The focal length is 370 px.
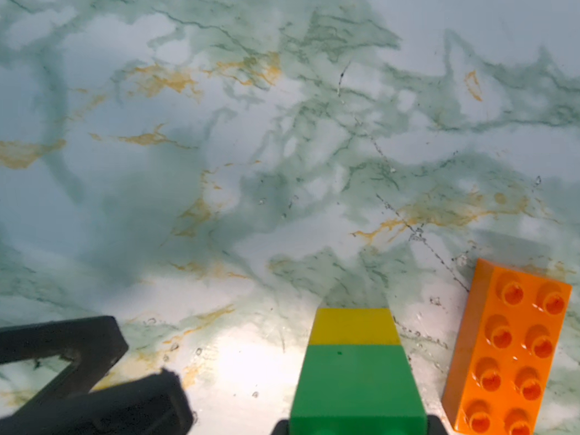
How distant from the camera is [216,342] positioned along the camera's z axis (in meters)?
0.167

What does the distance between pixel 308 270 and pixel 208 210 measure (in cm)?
4.9

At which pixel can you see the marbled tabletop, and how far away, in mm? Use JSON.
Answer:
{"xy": [193, 77], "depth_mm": 162}

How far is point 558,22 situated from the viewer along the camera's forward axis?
14.1 centimetres

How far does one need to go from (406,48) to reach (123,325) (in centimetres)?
16.4

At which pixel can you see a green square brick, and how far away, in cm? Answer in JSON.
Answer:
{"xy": [356, 409], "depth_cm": 8.4}

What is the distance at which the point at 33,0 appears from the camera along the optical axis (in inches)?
6.66

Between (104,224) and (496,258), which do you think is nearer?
(496,258)

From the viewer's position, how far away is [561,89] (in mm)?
142

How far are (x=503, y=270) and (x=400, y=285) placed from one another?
0.042 metres

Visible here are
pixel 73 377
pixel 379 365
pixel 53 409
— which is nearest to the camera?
pixel 53 409

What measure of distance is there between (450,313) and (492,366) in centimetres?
2.7

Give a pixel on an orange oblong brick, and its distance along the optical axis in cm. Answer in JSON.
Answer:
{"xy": [507, 353], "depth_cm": 13.4}

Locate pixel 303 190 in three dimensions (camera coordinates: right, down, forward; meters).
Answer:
(0.007, -0.011, 0.159)

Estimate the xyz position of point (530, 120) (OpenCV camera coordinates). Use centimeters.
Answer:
(10.1, -3.8, 14.5)

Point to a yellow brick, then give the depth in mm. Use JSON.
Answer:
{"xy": [353, 325], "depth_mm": 138}

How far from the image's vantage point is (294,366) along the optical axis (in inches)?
6.44

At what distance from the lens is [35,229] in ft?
0.574

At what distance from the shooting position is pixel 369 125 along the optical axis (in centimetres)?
15.4

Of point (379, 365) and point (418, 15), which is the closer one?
point (379, 365)

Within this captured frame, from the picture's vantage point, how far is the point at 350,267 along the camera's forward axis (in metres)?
0.158
